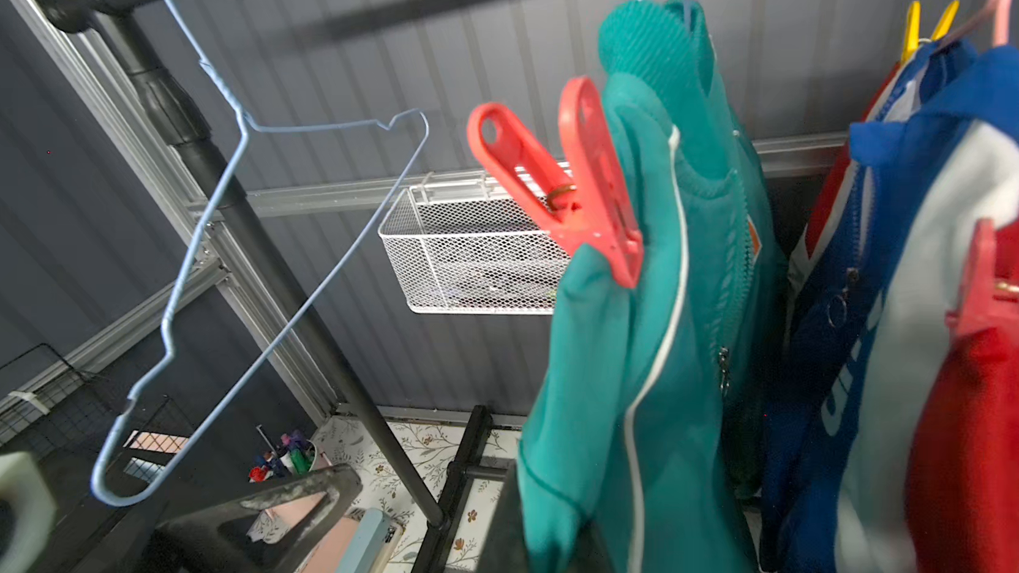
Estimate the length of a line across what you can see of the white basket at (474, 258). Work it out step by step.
Real span ≈ 16.4 cm
Edge pixels: (473, 174), (473, 313)
Apparent span = 313 - 174 = 139 px
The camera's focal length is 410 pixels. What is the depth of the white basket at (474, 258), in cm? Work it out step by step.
Depth = focal length × real span / apparent span = 410 × 16.4 / 139 = 48.4 cm
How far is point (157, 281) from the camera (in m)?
0.634
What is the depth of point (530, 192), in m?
0.100
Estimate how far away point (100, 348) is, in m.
0.552
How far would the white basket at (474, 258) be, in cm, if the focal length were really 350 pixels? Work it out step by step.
Depth = focal length × real span / apparent span = 350 × 16.4 / 139 = 41.3 cm
